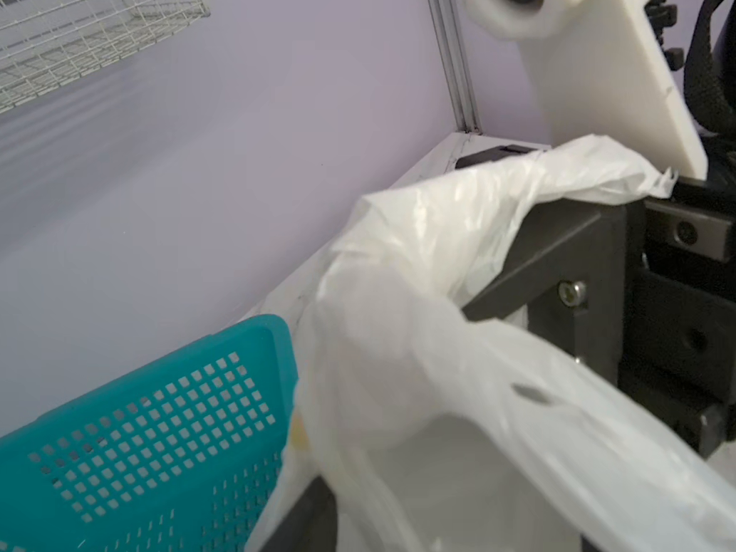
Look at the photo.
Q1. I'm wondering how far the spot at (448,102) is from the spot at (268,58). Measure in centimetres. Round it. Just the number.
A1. 35

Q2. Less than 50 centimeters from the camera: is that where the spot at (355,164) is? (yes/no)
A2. No.

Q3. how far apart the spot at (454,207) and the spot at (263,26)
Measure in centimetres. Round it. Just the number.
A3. 57

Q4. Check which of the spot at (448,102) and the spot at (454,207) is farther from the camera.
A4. spot at (448,102)

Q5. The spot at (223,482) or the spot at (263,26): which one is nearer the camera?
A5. spot at (223,482)

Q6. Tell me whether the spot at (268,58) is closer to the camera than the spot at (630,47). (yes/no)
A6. No.

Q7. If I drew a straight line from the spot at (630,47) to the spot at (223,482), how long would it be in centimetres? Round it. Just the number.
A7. 47

